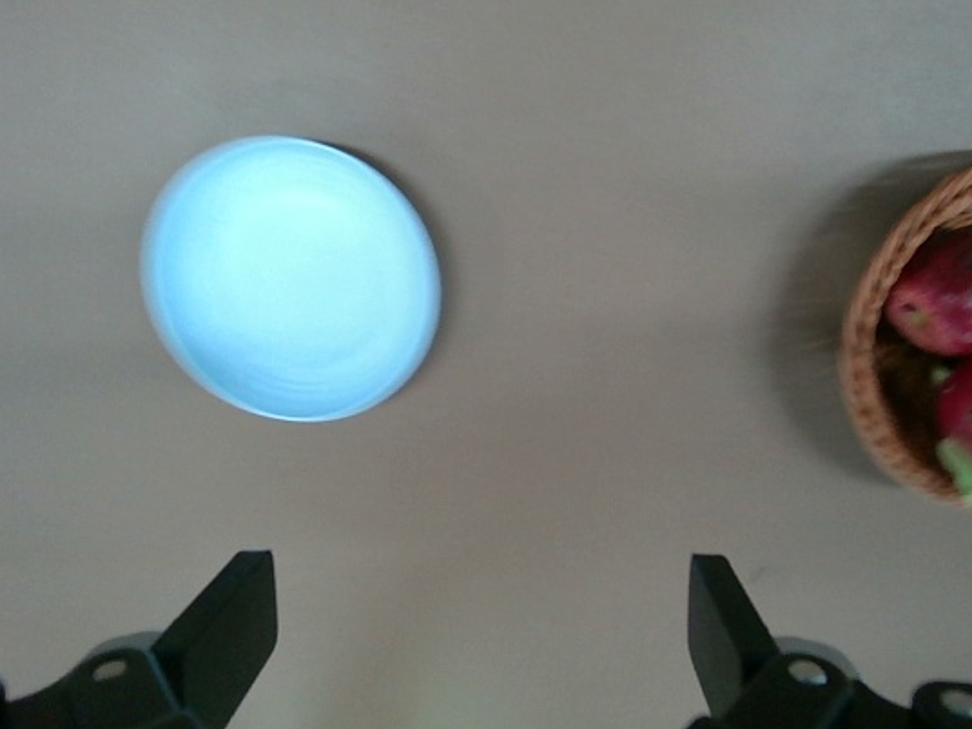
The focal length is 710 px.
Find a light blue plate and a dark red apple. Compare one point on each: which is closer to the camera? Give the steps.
Light blue plate: pixel (292, 271), depth ≈ 49.5 cm
Dark red apple: pixel (958, 294), depth ≈ 42.0 cm
Depths: 42.0 < 49.5
Closer: dark red apple
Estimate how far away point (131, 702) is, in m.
0.097
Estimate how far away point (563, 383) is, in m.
0.517
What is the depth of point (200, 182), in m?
0.469
